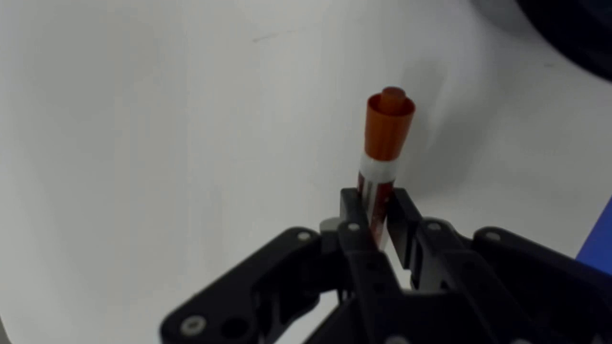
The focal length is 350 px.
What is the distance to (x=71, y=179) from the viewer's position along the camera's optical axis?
244mm

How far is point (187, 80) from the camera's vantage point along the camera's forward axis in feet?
0.64

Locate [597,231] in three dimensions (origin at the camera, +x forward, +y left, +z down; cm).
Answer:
(17.7, -14.5, 2.9)

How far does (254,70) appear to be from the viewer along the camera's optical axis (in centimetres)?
18.4

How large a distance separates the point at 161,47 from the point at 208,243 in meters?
0.13

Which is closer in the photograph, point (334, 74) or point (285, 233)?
point (285, 233)

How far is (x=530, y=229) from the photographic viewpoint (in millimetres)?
185

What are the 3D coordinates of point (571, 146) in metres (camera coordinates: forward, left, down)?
(0.164, -0.123, -0.013)

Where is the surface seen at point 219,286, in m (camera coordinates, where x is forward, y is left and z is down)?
(0.095, 0.024, 0.031)

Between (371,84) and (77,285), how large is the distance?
28.6 centimetres

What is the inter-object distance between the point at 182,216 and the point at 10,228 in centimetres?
15.9

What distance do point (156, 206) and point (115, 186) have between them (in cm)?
3.0

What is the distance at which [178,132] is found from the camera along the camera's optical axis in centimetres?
21.0

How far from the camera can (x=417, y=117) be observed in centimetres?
17.4

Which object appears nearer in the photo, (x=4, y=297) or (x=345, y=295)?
(x=345, y=295)

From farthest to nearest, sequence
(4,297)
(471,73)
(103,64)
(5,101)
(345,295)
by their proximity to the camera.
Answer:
(4,297)
(5,101)
(103,64)
(471,73)
(345,295)

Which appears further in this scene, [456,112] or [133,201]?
[133,201]

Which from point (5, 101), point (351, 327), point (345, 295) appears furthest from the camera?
point (5, 101)

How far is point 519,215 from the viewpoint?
18.3 cm

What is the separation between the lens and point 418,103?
172mm

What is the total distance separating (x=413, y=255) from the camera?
5.11 inches

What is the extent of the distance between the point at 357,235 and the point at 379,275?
2.9 cm

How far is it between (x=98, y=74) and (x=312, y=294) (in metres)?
0.18
